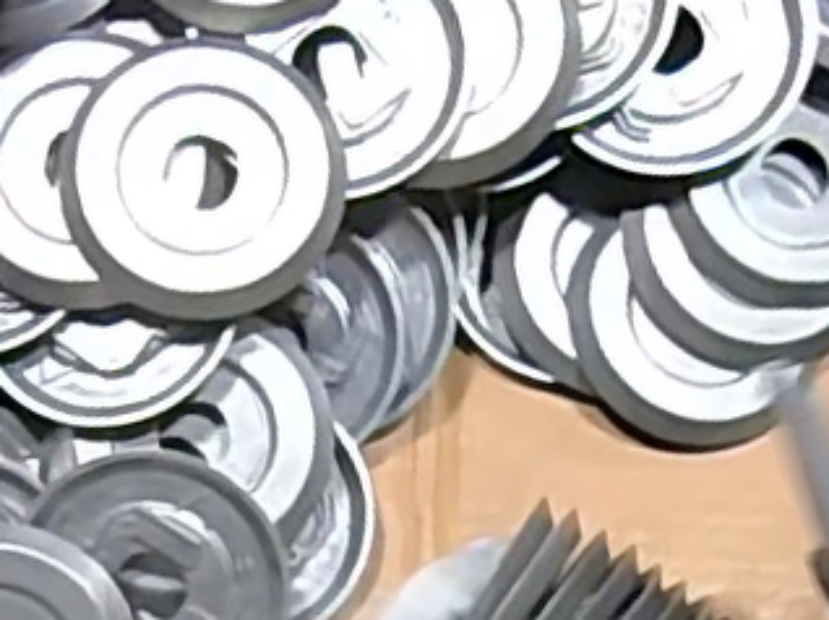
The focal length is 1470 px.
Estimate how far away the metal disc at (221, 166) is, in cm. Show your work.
Edge pixels: (60, 182), (345, 182)
Physical size ≈ 8.6 cm
Size in the image = 345 − 60 = 285 px
Distance = focal length × physical size / size in the image = 1470 × 8.6 / 285 = 44.4 cm
